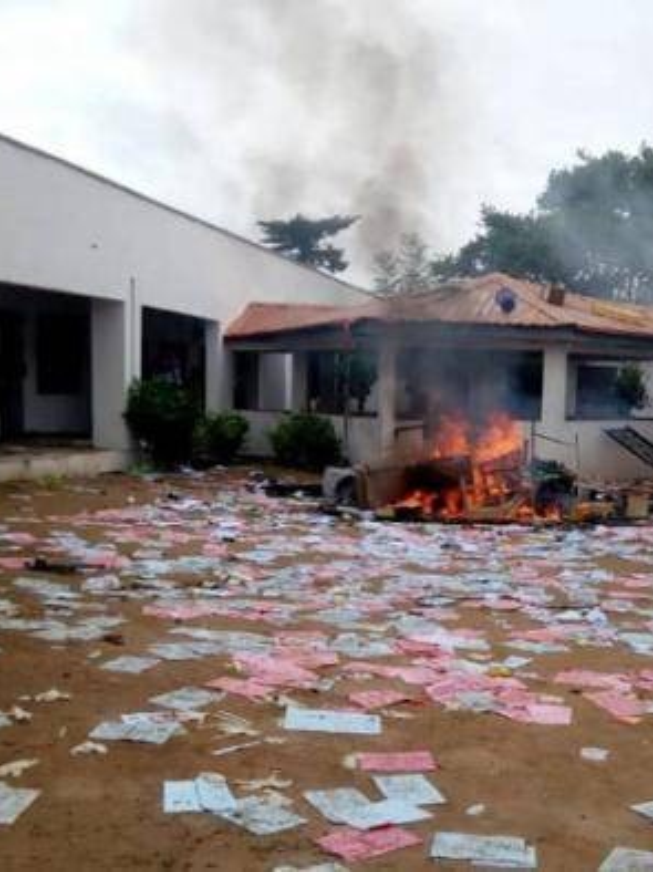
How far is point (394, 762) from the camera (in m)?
4.082
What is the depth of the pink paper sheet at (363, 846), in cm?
336.9
